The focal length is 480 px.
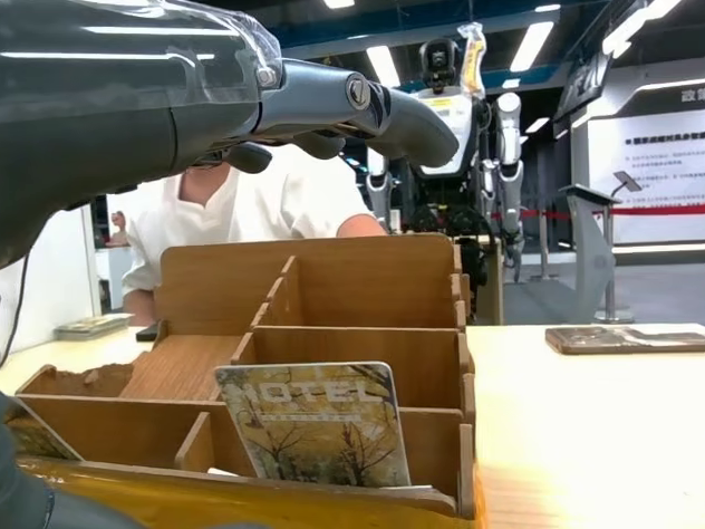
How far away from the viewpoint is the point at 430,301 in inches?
11.34

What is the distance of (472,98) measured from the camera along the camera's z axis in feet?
6.501

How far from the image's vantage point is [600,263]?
3.148m

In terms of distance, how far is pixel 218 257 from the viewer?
0.308 m

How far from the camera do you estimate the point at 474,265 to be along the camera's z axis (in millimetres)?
2135

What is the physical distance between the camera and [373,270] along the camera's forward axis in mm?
291

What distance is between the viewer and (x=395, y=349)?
0.716 ft

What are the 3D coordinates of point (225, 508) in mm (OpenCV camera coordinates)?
(-42, 81, 156)

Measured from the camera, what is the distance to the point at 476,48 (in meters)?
1.940

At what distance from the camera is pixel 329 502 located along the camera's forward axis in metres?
0.148

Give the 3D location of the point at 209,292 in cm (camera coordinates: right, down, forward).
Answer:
(-9.5, 1.9, 31.3)
